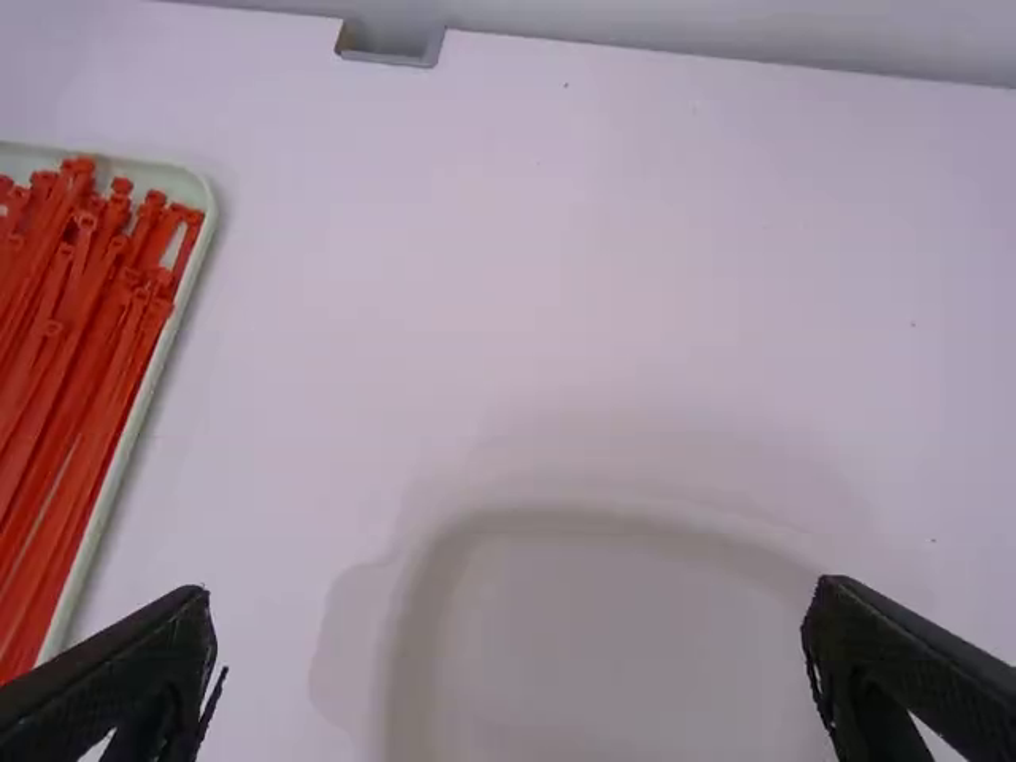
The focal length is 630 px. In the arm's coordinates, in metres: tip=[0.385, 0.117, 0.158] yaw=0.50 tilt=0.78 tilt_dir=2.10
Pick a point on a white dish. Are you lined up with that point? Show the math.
White dish: pixel (611, 627)
Where the gripper would land, going straight down: (533, 604)
Gap right in the image ≈ 0.034 m
Gap up in the image ≈ -0.011 m
Image right, in the arm's axes = (cos(yaw), sin(yaw)) = (cos(0.50), sin(0.50)) = (0.878, 0.479)
Image up, in the arm's axes = (-sin(yaw), cos(yaw)) = (-0.479, 0.878)
Move = gap right × image right + gap up × image up = 0.034 × (0.878, 0.479) + (-0.011) × (-0.479, 0.878) = (0.035, 0.007) m
Goal = tip + move = (0.385, 0.117) + (0.035, 0.007) = (0.420, 0.124) m
Distance to move = √(0.035² + 0.007²) = 0.036 m
Lined up (within 0.02 m)? 0.036 ≥ 0.02, so no
